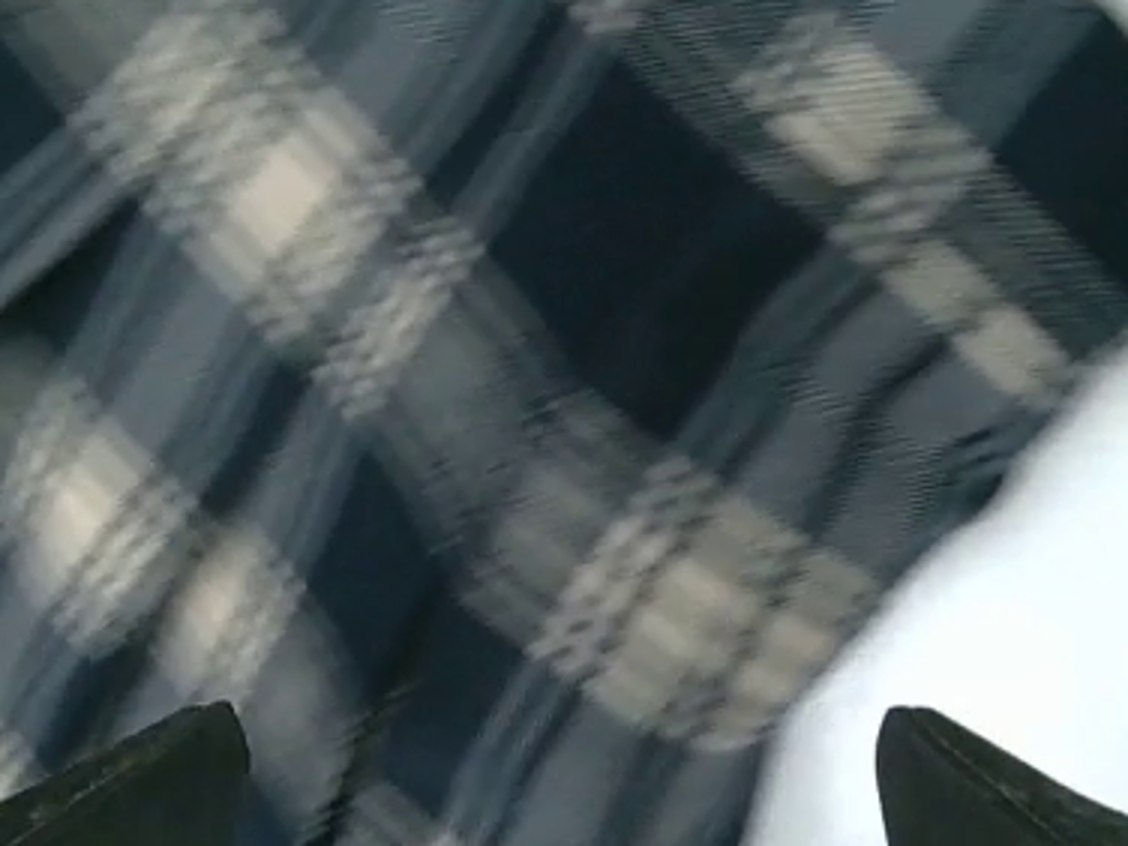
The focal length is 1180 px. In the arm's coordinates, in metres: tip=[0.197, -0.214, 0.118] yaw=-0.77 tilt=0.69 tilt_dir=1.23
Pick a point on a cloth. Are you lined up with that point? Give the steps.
Cloth: pixel (436, 313)
Spot straight below the gripper: (661, 621)
Error right in the image ≈ -0.051 m
Error up in the image ≈ 0.048 m
Image right, in the arm's axes = (cos(yaw), sin(yaw)) = (cos(-0.77), sin(-0.77)) = (0.718, -0.696)
Image up, in the arm's axes = (-sin(yaw), cos(yaw)) = (0.696, 0.718)
Move = error right * image right + error up * image up = -0.051 * (0.718, -0.696) + 0.048 * (0.696, 0.718) = (-0.003, 0.070) m
New position = tip + move = (0.197, -0.214) + (-0.003, 0.070) = (0.194, -0.144) m
Distance to move = sqrt((-0.003)^2 + 0.070^2) = 0.070 m
Lined up (within 0.02 m)? 0.070 >= 0.02, so no
